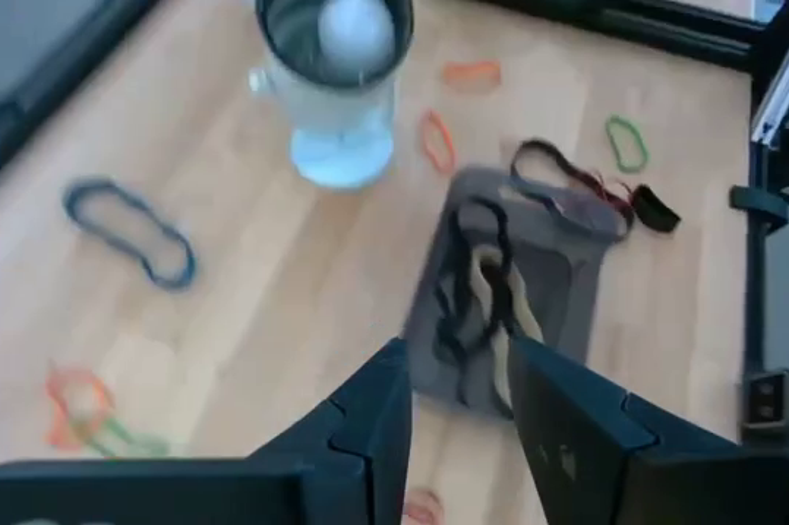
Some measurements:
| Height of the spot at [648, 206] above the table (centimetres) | 1.8 |
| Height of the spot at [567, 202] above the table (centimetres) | 6.8 |
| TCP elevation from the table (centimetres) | 28.8 |
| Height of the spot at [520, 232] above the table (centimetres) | 1.8 |
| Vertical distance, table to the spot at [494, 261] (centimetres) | 2.0 |
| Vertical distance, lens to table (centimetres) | 39.4 |
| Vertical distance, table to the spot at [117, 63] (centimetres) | 0.0 |
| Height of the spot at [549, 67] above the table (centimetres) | 0.0 |
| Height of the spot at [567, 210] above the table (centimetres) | 6.1 |
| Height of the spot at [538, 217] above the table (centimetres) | 4.0 |
